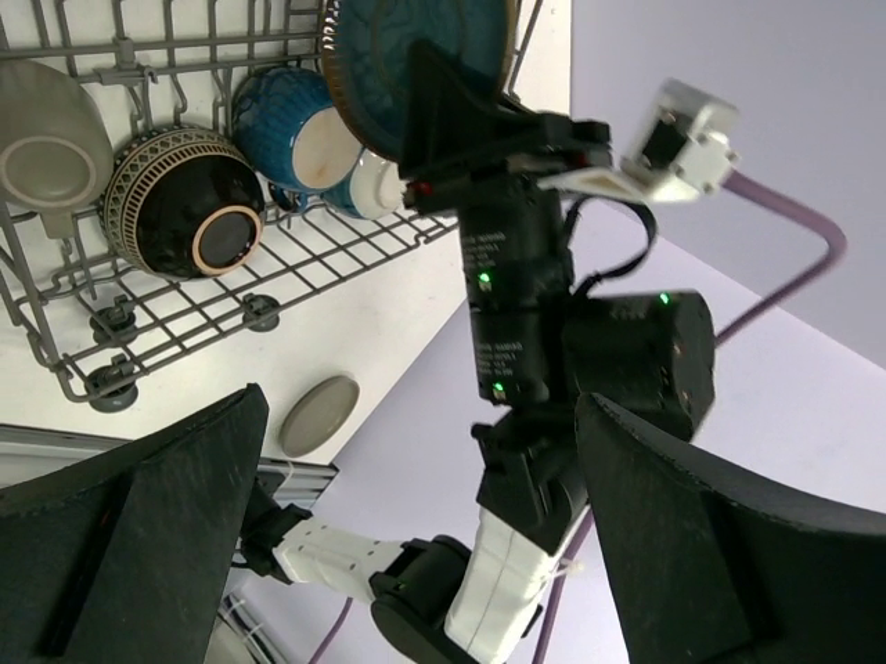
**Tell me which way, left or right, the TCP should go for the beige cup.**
left

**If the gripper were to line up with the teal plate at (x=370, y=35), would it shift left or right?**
left

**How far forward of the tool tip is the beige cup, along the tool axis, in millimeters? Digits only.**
152

